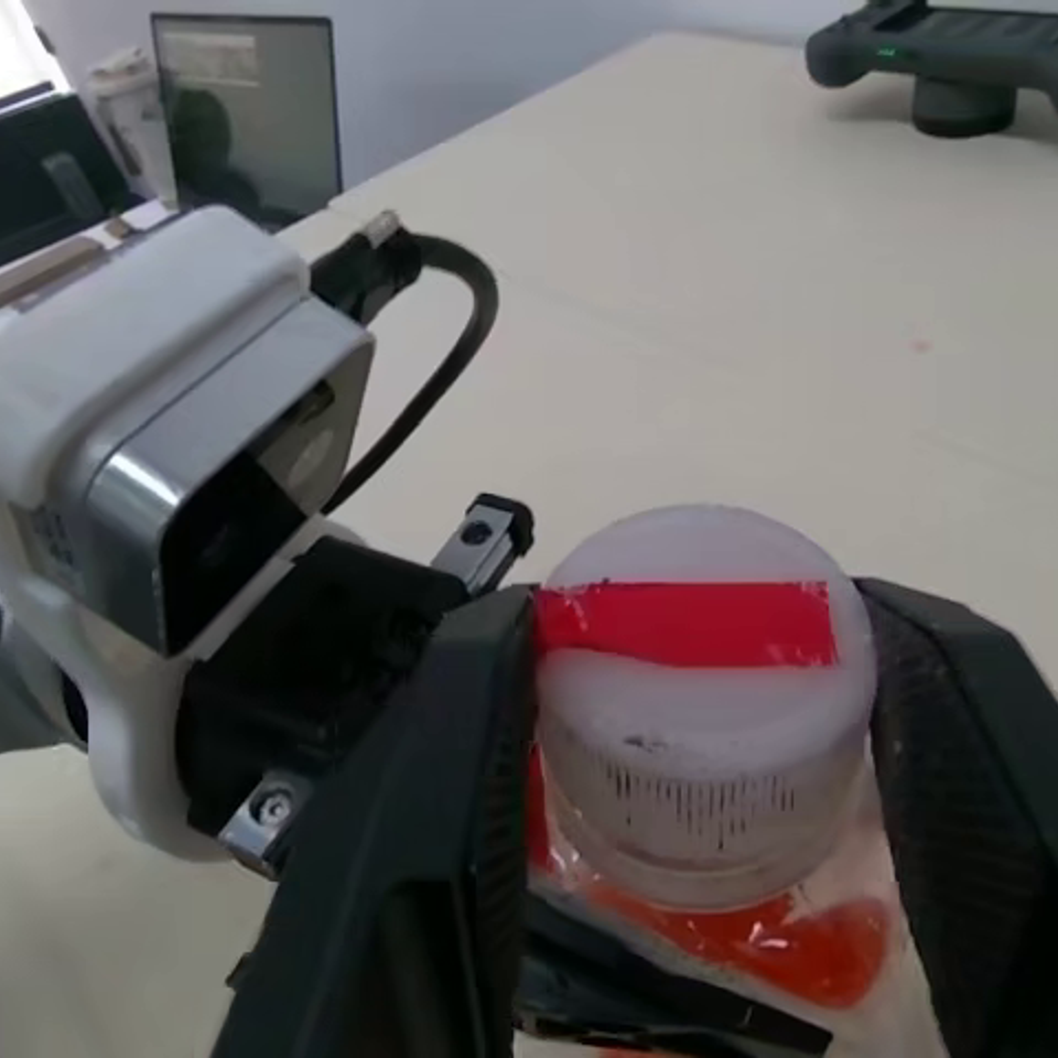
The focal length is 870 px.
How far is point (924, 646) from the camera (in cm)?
8.3
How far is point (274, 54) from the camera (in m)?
0.896
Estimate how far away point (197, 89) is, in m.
0.971
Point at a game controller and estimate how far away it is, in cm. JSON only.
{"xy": [973, 60], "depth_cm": 51.5}
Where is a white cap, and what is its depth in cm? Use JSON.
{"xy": [697, 781], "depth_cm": 8.3}
